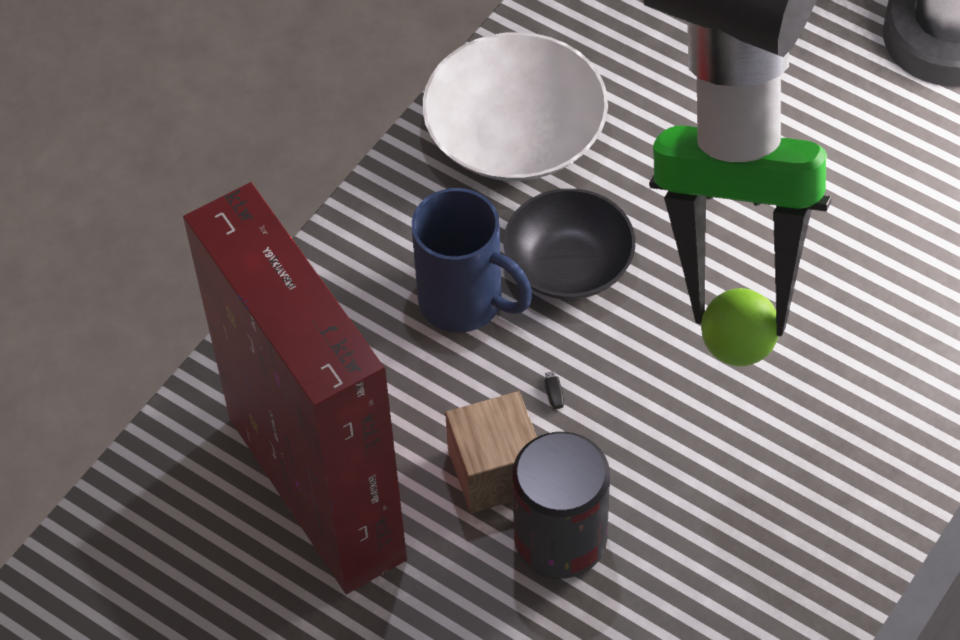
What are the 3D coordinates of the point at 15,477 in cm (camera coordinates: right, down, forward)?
(-55.9, 19.0, 273.1)

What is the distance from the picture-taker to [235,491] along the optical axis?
1836 millimetres

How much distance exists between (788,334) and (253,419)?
0.46m

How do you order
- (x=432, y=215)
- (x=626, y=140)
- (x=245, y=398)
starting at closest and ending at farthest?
(x=245, y=398)
(x=432, y=215)
(x=626, y=140)

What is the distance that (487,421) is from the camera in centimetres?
179.4

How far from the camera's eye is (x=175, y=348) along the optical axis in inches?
111.29

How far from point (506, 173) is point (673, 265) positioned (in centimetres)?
17.1

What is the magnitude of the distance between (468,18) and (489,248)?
4.345ft

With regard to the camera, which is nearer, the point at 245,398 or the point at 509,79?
the point at 245,398

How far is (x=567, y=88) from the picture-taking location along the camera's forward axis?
203.3 centimetres

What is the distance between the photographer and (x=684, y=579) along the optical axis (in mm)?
1782

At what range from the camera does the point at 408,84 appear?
3.05 m

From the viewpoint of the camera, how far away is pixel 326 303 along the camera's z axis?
158.7 centimetres

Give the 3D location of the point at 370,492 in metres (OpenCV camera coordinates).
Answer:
(-0.081, 0.128, 1.679)

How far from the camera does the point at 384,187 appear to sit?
2.00 meters

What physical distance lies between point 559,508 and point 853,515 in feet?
0.87

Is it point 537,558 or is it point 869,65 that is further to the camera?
point 869,65
